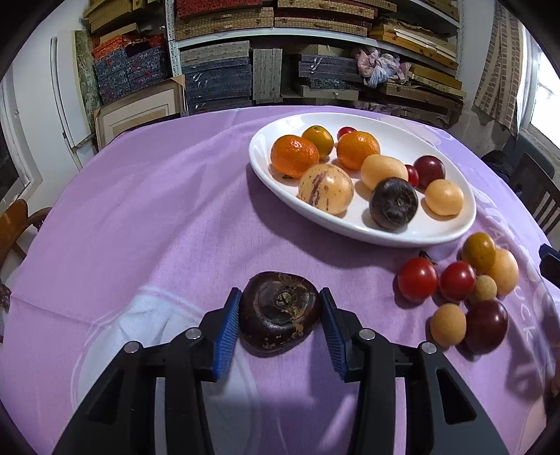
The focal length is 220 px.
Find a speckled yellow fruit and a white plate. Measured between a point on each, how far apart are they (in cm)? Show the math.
Speckled yellow fruit: at (325, 187), depth ≈ 15.0 cm
White plate: at (424, 231), depth ≈ 16.4 cm
Gap in the image plane ≈ 10.3 cm
Depth gap = 16.4 − 15.0 = 1.4 cm
Total distance = √(gap in the image plane² + depth gap²) = √(10.3² + 1.4²) = 10.4 cm
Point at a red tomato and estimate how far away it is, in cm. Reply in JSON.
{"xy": [417, 280], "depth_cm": 11.8}
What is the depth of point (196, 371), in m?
0.061
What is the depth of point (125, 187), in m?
0.225
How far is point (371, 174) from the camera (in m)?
0.175
